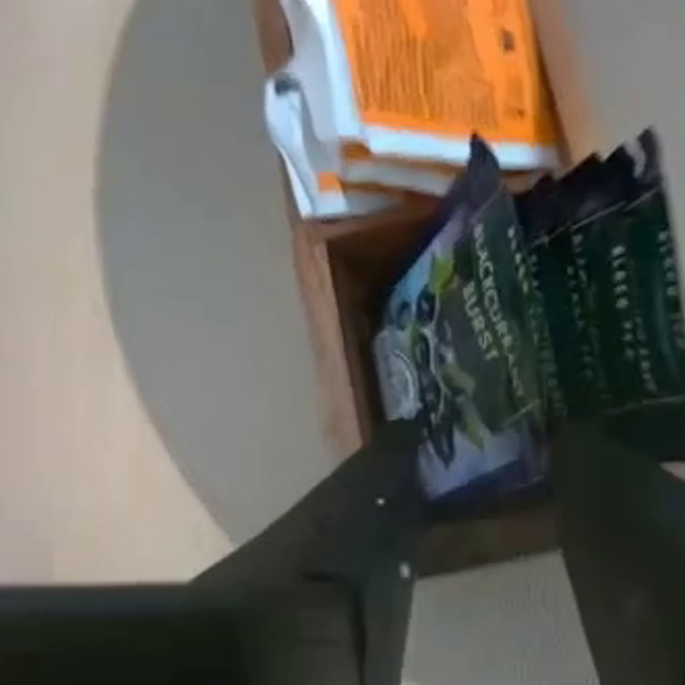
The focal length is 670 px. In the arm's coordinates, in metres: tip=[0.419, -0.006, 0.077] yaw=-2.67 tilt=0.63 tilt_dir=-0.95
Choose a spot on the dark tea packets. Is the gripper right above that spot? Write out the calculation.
Dark tea packets: at (518, 319)
Spot straight below the gripper: (495, 454)
Gap right in the picture ≈ 0.005 m
Gap up in the picture ≈ 0.025 m
Picture right, in the arm's axes = (cos(yaw), sin(yaw)) = (cos(-2.67), sin(-2.67)) = (-0.891, -0.454)
Picture up, in the arm's axes = (-sin(yaw), cos(yaw)) = (0.454, -0.891)
Move = gap right × picture right + gap up × picture up = 0.005 × (-0.891, -0.454) + 0.025 × (0.454, -0.891) = (0.007, -0.025) m
Goal = tip + move = (0.419, -0.006) + (0.007, -0.025) = (0.426, -0.031) m
Distance to move = √(0.007² + (-0.025)²) = 0.026 m
Lined up (within 0.02 m)? 0.026 ≥ 0.02, so no
